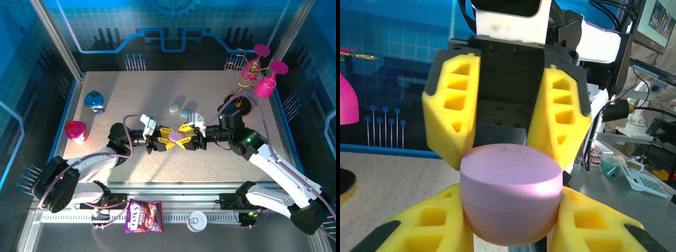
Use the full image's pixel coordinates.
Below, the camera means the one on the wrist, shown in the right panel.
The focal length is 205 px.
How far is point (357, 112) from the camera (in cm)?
50.1
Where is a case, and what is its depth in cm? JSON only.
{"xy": [510, 197], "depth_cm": 6.3}
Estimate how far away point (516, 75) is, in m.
0.150
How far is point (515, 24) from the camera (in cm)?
14.2
